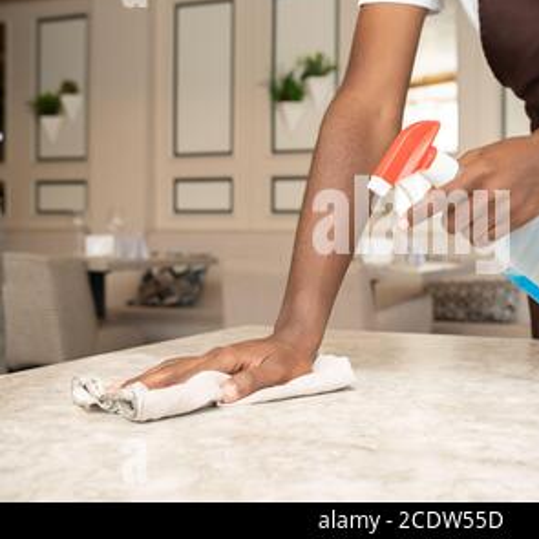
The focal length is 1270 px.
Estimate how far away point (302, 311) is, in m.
1.368
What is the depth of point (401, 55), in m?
1.625
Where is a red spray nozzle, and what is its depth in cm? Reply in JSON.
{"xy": [406, 156], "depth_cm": 109.6}
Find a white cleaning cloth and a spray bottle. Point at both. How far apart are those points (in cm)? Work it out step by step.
White cleaning cloth: pixel (203, 391), depth ≈ 111.4 cm
Spray bottle: pixel (519, 251), depth ≈ 125.3 cm
Gap in the image plane ≈ 31.4 cm
Depth gap = 125.3 - 111.4 = 13.9 cm
Distance = √(gap in the image plane² + depth gap²) = √(31.4² + 13.9²) = 34.3 cm
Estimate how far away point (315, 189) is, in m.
1.493
